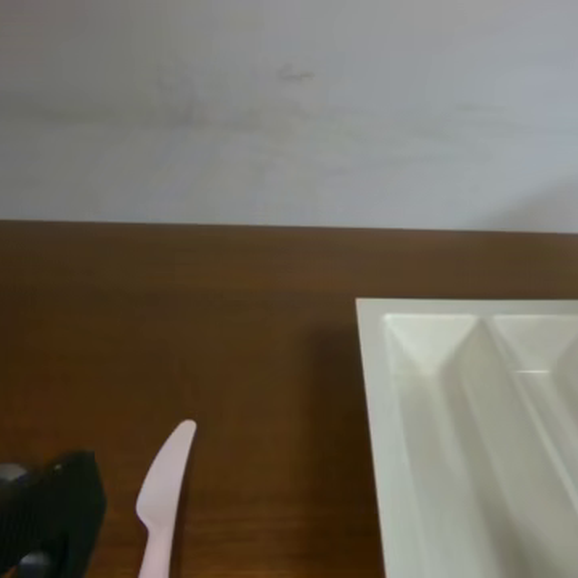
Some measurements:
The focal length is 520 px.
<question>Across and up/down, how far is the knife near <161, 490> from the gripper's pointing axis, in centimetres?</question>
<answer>left: 10.5 / down: 15.1</answer>
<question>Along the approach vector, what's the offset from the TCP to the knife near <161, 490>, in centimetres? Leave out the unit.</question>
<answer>13.5</answer>
